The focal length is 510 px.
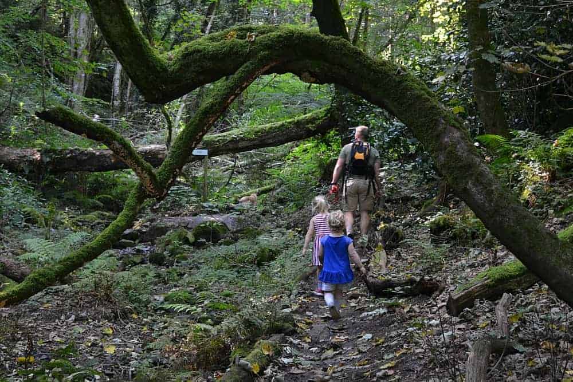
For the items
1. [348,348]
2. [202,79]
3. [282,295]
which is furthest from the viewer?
[282,295]

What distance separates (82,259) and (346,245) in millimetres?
3969

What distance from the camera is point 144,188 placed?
4.29 m

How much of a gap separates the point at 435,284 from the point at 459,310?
132 cm

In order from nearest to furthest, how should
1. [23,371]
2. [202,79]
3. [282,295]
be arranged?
1. [23,371]
2. [202,79]
3. [282,295]

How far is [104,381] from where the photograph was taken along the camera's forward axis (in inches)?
207

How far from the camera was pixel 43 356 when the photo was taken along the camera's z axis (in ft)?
19.9

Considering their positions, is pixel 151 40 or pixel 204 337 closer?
pixel 204 337

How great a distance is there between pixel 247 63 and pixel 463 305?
11.0ft

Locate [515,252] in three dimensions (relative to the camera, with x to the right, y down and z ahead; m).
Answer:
(1.83, 0.49, 4.08)

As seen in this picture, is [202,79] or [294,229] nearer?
[202,79]

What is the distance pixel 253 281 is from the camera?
885 centimetres

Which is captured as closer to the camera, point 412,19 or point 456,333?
point 456,333

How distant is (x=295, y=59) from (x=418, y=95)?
1194 mm

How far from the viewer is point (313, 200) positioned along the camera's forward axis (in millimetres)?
8875

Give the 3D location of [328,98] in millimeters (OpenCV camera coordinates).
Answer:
(1440, -3154, 17422)

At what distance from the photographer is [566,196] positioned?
805 centimetres

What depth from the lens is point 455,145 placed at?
4.27m

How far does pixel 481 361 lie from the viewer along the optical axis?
3.90 metres

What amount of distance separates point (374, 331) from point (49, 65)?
1572cm

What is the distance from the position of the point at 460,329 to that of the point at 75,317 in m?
5.45

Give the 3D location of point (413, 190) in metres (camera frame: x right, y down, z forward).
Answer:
(3.29, -0.01, 13.16)

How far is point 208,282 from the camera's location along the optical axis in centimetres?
923
